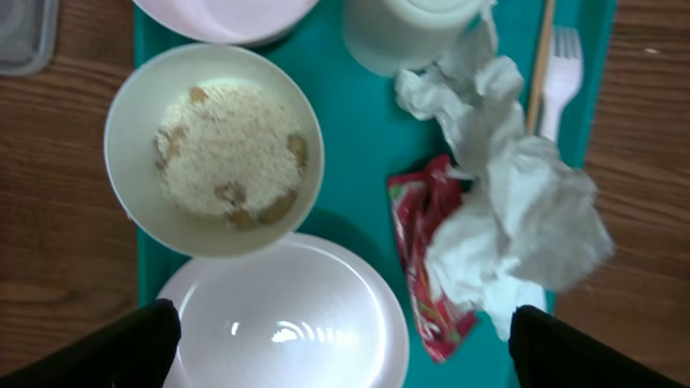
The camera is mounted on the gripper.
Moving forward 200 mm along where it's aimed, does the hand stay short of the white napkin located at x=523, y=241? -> No.
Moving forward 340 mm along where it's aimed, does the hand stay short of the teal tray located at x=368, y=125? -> No.
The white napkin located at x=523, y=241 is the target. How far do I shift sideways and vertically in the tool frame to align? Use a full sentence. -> The alignment correction needed for the white napkin located at x=523, y=241 in the gripper frame is 99 mm to the right and 36 mm down.
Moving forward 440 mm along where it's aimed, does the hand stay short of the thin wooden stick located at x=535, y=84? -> No.
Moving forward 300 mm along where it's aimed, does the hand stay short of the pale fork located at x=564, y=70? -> No.
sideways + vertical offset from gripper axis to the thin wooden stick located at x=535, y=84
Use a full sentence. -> The sideways and vertical offset from the gripper's axis to the thin wooden stick located at x=535, y=84 is 131 mm to the right and 35 mm up.
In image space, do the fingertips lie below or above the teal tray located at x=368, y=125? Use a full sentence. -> The fingertips appear below the teal tray located at x=368, y=125 in the picture.
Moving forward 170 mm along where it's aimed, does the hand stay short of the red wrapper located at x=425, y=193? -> No.
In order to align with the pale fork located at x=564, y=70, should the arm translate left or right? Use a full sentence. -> Aligning the TCP with the pale fork located at x=564, y=70 requires a shift to the right.
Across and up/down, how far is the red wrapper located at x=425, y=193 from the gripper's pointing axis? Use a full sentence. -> The alignment correction needed for the red wrapper located at x=425, y=193 in the gripper frame is 53 mm to the right and 29 mm down.
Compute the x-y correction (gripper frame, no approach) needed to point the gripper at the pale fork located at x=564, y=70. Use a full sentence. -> The alignment correction needed for the pale fork located at x=564, y=70 in the gripper's own frame is 149 mm to the right and 44 mm up.
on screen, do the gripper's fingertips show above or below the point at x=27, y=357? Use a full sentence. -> The gripper's fingertips appear above the point at x=27, y=357 in the 2D image.
